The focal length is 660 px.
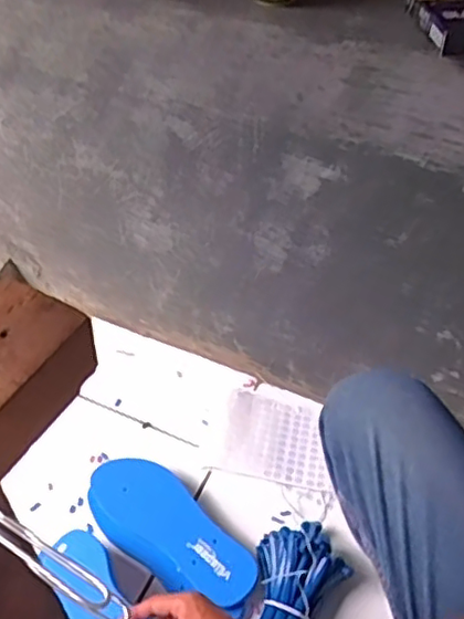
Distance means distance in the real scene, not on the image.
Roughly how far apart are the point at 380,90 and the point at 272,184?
16.5 centimetres

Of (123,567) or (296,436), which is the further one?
(296,436)

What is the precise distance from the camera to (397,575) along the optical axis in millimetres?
529

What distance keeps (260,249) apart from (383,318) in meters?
0.164

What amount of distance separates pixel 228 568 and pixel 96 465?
226 millimetres

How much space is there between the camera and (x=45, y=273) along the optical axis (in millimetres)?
1047

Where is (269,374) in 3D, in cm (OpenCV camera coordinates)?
(5.2, 9.1, 94.8)

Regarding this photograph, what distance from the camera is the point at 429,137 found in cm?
60.5

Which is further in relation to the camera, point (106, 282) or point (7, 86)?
point (106, 282)

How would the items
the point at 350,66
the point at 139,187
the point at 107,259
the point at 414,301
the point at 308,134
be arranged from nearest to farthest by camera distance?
the point at 350,66
the point at 308,134
the point at 414,301
the point at 139,187
the point at 107,259

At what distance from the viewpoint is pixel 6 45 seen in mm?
751

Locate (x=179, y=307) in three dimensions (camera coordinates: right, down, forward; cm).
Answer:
(-7.5, -0.3, 94.6)

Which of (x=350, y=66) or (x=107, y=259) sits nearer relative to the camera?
(x=350, y=66)

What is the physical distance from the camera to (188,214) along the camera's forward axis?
0.812 m

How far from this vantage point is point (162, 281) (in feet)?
3.022

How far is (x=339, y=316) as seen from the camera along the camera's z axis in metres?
0.805

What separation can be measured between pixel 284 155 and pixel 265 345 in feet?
1.006

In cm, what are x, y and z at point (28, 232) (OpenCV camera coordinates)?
(-31.0, -11.7, 99.1)

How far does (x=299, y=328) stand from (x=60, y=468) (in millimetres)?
369

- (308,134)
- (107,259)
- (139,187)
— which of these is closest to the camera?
(308,134)

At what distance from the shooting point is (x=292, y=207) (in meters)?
0.730

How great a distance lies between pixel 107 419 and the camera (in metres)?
0.923

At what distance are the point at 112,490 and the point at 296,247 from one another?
376 mm
